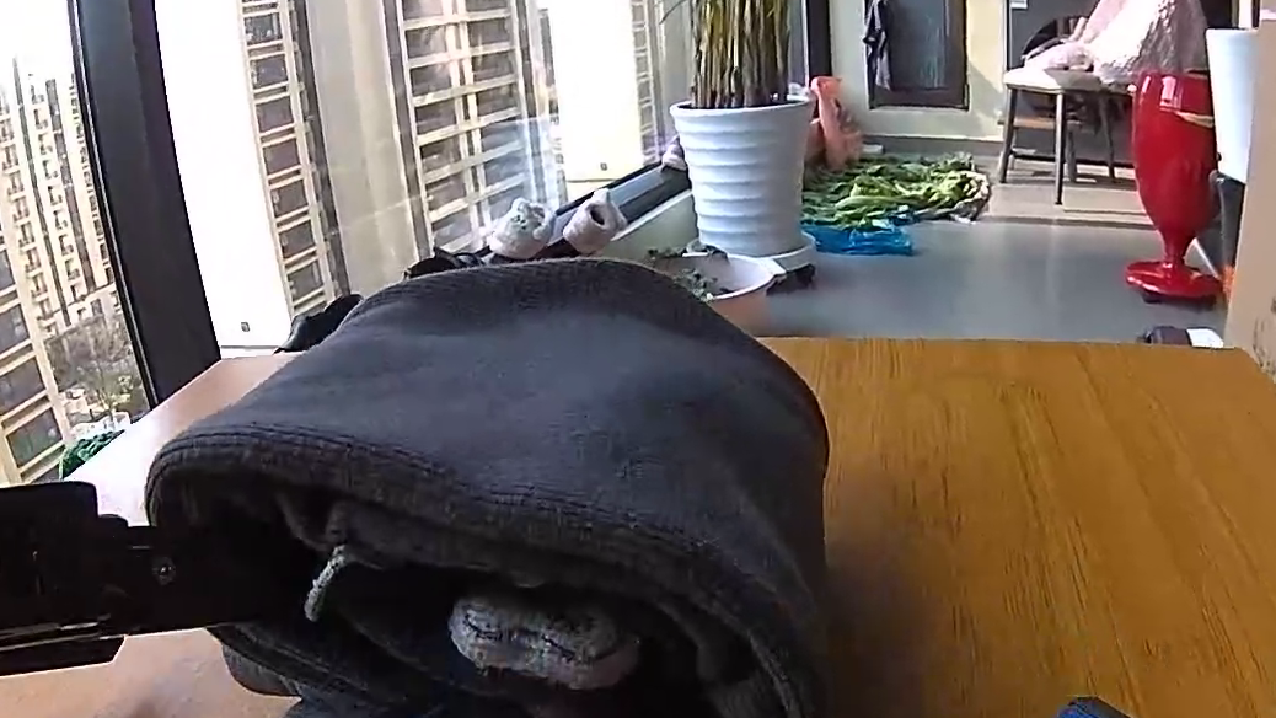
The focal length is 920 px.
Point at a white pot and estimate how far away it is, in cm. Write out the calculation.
Pixel: (745, 154)
Edge pixels: (690, 180), (802, 178)
Size in pixels = sqrt((802 - 690)**2 + (180 - 178)**2) = 112 px
Physical size ~ 24.5 cm
Depth = focal length * physical size / size in pixels = 920 * 24.5 / 112 = 201.2 cm
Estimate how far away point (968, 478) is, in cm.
28.7
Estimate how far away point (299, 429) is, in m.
0.14
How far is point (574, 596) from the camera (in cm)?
15.4
